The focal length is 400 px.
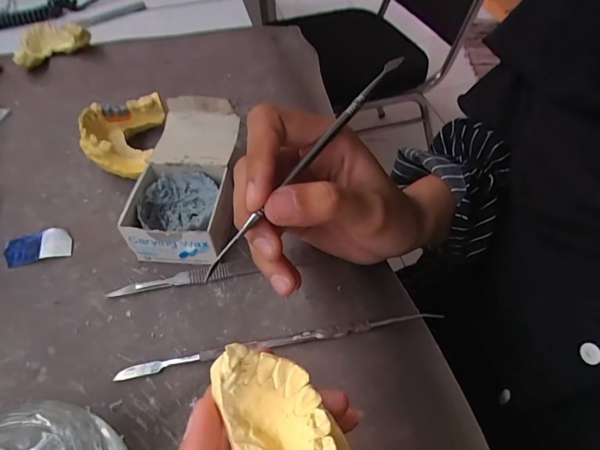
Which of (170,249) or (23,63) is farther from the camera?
(23,63)

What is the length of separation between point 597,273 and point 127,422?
255 millimetres

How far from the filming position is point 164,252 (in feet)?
0.795

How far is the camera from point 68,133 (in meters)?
0.334

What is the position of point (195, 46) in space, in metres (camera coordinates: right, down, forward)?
(-0.113, -0.194, 0.432)

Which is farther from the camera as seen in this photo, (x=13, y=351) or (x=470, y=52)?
(x=470, y=52)

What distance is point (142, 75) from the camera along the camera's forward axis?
410 millimetres

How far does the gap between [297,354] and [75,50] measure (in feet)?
1.299

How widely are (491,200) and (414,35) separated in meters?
1.479

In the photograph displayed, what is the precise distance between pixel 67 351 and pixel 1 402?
3.5 centimetres

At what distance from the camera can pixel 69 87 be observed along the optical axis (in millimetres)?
373

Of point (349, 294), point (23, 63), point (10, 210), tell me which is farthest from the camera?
point (23, 63)

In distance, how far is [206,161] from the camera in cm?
26.0

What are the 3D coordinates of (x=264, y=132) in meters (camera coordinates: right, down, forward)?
(-0.016, -0.041, 0.176)

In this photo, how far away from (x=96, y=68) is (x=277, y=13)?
119.5 centimetres

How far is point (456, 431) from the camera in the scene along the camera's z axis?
19.4cm

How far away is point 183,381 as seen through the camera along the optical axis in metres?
0.207

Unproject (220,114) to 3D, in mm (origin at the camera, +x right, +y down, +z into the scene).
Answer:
(-56, -78, 283)

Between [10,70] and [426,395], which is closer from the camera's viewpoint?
[426,395]

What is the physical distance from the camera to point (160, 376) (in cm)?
20.9

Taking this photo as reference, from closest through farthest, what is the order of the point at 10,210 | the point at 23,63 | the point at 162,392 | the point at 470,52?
the point at 162,392 → the point at 10,210 → the point at 23,63 → the point at 470,52

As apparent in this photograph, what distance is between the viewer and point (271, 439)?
0.116 meters

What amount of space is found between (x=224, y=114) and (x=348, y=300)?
156mm
